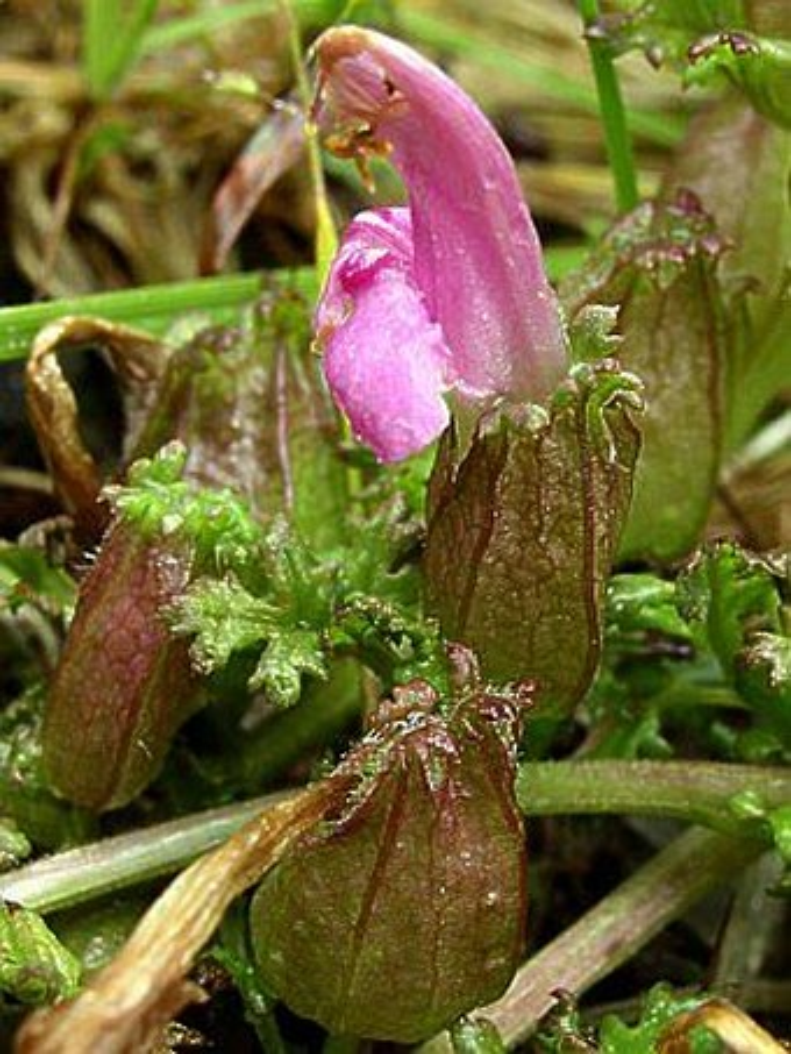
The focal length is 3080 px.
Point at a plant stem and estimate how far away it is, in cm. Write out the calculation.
Location: (615, 929)
Opposite edges: (424, 1052), (750, 841)
Span in the image = √((750 - 424)² + (1052 - 841)²) = 388 px
Physical span ≈ 1.3 cm
Depth = focal length × physical span / span in the image = 3080 × 1.3 / 388 = 10.3 cm
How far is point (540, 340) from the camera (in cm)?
9.0
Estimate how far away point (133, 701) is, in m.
0.095
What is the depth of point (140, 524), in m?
0.094
